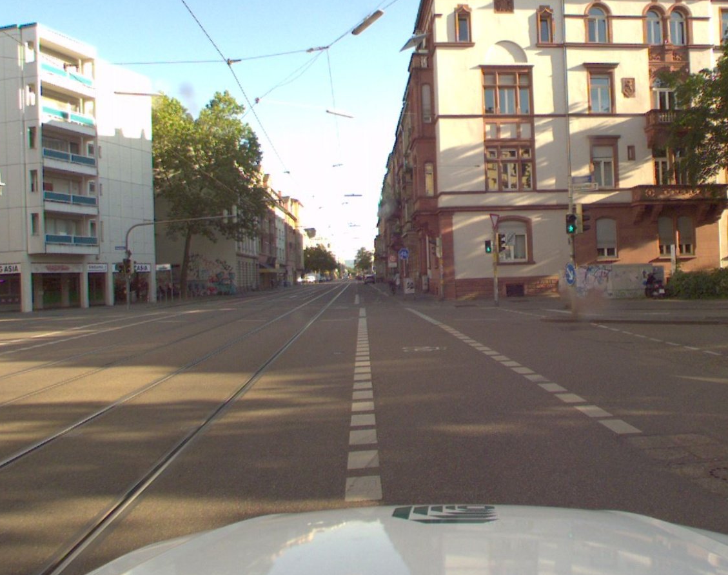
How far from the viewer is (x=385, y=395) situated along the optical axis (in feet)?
25.2

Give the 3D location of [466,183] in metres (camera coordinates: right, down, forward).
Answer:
(5.63, -5.48, 32.68)

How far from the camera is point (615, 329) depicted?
14.3m

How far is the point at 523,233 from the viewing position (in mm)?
32992

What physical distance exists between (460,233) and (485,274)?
2.55m

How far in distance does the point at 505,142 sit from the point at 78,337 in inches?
882

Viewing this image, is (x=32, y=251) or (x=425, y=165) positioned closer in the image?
(x=425, y=165)

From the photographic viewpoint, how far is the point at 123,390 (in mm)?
9408

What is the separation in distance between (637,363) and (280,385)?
5.44 metres

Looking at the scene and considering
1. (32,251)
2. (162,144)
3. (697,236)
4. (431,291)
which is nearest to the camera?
(697,236)

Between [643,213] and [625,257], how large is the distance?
2607mm

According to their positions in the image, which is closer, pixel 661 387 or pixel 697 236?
pixel 661 387

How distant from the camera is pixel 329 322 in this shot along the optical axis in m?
20.9

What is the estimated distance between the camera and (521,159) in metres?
32.7

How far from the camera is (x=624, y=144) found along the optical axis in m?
32.5

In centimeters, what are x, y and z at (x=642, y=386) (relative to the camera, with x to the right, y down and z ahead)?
(355, 124, 758)

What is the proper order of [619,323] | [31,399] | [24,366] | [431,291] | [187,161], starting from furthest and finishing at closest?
[187,161], [431,291], [619,323], [24,366], [31,399]

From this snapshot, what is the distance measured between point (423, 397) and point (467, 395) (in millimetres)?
532

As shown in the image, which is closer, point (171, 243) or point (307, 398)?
point (307, 398)

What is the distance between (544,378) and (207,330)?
13871 mm

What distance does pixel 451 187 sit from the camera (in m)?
32.7

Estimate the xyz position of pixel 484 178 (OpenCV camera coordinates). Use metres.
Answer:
(6.59, -5.76, 32.66)

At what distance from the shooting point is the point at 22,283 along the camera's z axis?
4274 centimetres
